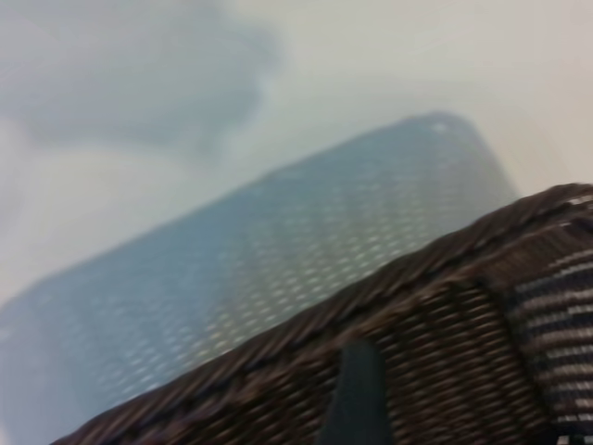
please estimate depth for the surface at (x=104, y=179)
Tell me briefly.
It's about 20.7 centimetres away.
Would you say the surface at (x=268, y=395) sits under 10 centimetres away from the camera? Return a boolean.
false
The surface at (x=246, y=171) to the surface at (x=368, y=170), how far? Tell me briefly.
My estimate is 6.2 centimetres.
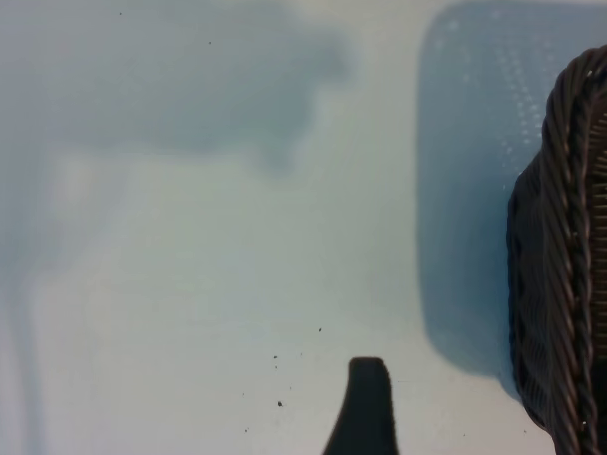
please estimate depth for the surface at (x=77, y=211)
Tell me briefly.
It's about 21.2 centimetres away.
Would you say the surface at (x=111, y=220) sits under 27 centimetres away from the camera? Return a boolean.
true
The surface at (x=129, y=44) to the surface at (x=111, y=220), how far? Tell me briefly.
My estimate is 7.6 centimetres.
